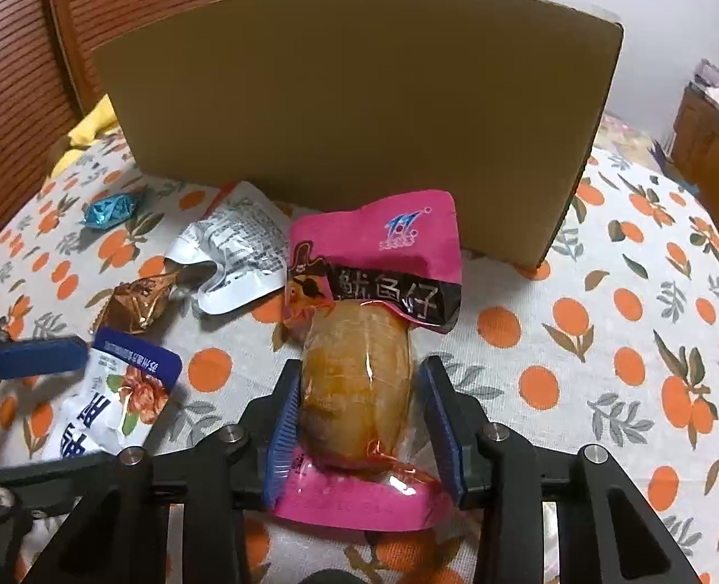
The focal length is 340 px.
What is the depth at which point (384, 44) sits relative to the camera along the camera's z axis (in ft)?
0.323

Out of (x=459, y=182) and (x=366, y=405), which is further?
(x=459, y=182)

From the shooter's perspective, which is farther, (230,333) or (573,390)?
(230,333)

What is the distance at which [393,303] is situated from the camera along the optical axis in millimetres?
107

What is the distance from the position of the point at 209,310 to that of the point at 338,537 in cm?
10.3

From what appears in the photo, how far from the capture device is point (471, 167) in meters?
0.127

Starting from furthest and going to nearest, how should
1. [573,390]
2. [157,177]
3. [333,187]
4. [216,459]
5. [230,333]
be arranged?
1. [157,177]
2. [333,187]
3. [230,333]
4. [573,390]
5. [216,459]

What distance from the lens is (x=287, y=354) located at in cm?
13.5

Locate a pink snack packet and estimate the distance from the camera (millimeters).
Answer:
[371,258], 111 millimeters

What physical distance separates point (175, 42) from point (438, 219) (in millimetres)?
158

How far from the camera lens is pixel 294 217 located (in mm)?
186

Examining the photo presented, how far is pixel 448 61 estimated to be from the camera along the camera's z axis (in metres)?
0.095

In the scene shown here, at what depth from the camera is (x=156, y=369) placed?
113mm

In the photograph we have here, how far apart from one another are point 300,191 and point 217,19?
0.338 ft

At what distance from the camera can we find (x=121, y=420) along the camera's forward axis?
9.9cm

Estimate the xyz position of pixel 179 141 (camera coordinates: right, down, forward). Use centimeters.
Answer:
(-11.6, -9.6, 18.4)

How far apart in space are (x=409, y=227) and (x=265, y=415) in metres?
0.071

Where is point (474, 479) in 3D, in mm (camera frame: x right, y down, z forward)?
(25, 42, 65)
